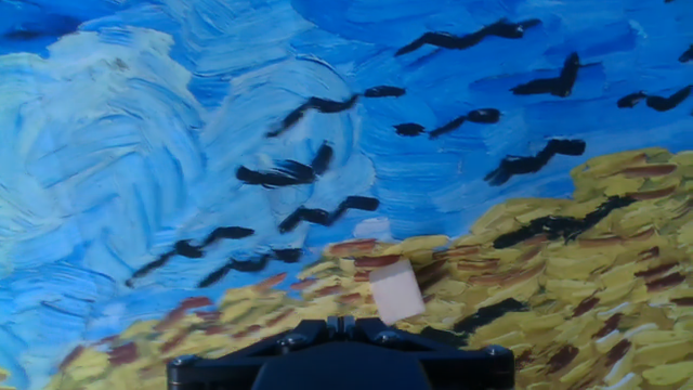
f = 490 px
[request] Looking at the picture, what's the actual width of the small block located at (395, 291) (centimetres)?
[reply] 3 cm
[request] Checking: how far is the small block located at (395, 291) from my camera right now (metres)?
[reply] 0.32 m
